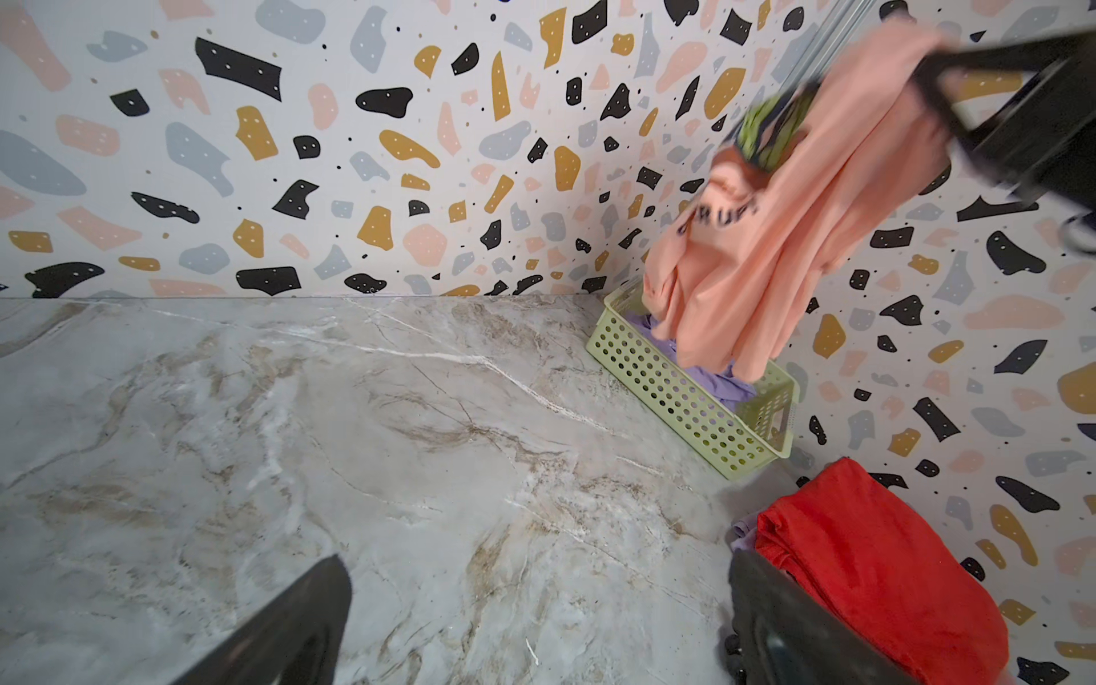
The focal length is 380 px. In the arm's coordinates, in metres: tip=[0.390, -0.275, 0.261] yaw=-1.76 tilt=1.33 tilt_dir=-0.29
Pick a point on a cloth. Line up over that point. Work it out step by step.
Cloth: pixel (766, 232)
Going straight down, the gripper lands: below the picture
Error right in the picture ≈ 0.186 m
Error up in the picture ≈ 0.260 m
Picture right, in the arm's axes = (cos(yaw), sin(yaw)) = (cos(-1.76), sin(-1.76)) = (-0.188, -0.982)
Picture up, in the arm's axes = (-sin(yaw), cos(yaw)) = (0.982, -0.188)
Move = error right * picture right + error up * picture up = 0.186 * (-0.188, -0.982) + 0.260 * (0.982, -0.188) = (0.220, -0.232) m
Target = tip + move = (0.390, -0.275) + (0.220, -0.232) = (0.610, -0.507) m
Length of the move = sqrt(0.220^2 + (-0.232)^2) = 0.320 m
Lined up to begin with (within 0.02 m)? 0.320 >= 0.02, so no
